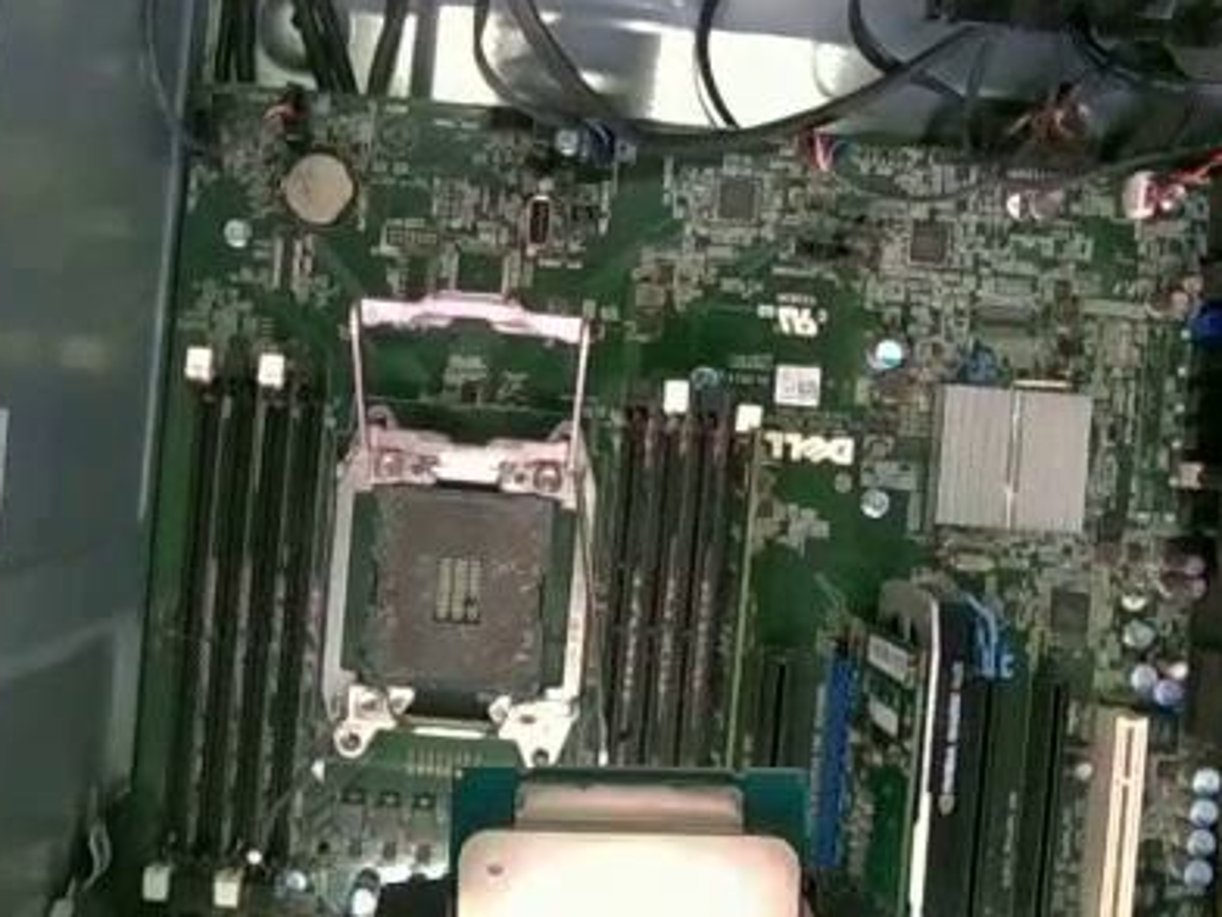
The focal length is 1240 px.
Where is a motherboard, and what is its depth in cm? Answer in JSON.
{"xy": [578, 450], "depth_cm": 36.4}
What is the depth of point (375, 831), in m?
0.358
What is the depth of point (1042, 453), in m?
0.361
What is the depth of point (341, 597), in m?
0.362
